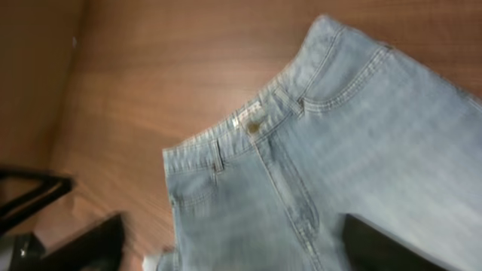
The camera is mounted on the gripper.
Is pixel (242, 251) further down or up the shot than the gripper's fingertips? down
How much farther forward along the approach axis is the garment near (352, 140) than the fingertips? 7.3in
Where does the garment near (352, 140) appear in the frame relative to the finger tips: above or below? above
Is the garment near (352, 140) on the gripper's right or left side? right
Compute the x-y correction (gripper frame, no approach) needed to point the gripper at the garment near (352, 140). right by 5.2in / down by 2.1in
